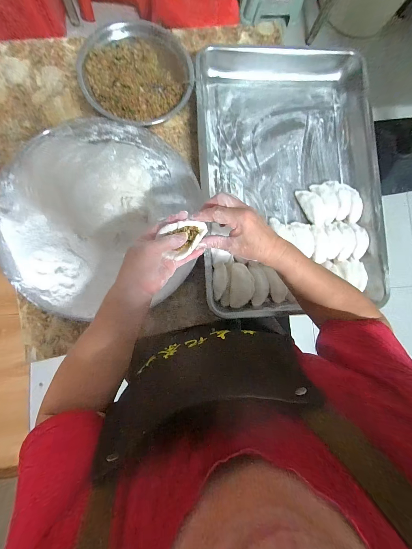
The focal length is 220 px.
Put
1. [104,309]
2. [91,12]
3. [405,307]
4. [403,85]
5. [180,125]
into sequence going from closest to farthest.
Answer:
[104,309] < [180,125] < [91,12] < [405,307] < [403,85]

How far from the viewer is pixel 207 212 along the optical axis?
0.328m

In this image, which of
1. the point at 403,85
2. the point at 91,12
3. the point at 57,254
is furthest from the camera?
the point at 403,85

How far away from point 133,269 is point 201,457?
0.228 metres

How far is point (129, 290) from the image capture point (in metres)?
0.317

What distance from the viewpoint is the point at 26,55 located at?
49.3 cm

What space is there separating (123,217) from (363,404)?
1.472 ft

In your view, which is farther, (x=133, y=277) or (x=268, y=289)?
(x=268, y=289)

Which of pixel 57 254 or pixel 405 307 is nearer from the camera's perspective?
pixel 57 254

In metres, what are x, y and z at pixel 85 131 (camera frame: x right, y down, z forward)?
(-0.245, -0.292, 0.454)

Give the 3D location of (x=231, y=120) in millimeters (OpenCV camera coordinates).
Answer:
(59, -361, 523)

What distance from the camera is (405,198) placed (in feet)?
3.704

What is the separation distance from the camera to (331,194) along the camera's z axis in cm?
50.7

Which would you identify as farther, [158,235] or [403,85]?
[403,85]

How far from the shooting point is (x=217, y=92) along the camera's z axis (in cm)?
52.4

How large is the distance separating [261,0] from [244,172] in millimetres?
1166

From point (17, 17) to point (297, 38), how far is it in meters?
1.298

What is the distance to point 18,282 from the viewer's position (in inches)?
16.09

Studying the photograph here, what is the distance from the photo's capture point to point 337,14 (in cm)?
104.5

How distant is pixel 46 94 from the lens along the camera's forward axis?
0.491 m

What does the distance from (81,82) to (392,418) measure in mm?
691

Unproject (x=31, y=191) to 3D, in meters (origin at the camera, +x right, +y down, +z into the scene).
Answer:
(-0.316, -0.149, 0.403)

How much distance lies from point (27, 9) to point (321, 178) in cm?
126.1
